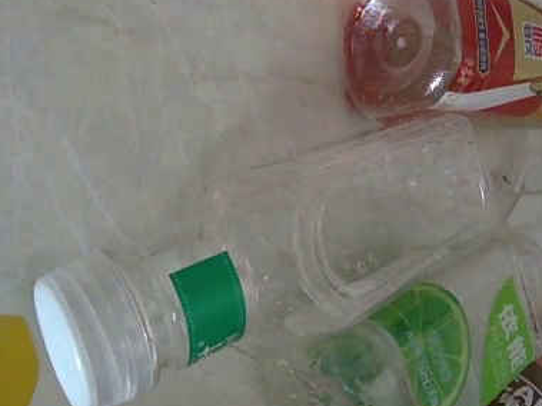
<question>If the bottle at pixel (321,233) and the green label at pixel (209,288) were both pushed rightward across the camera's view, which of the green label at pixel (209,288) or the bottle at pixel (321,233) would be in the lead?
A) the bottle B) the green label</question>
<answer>A</answer>
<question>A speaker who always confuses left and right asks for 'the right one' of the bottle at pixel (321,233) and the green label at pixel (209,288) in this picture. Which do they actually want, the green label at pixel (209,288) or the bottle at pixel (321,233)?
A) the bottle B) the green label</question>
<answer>B</answer>
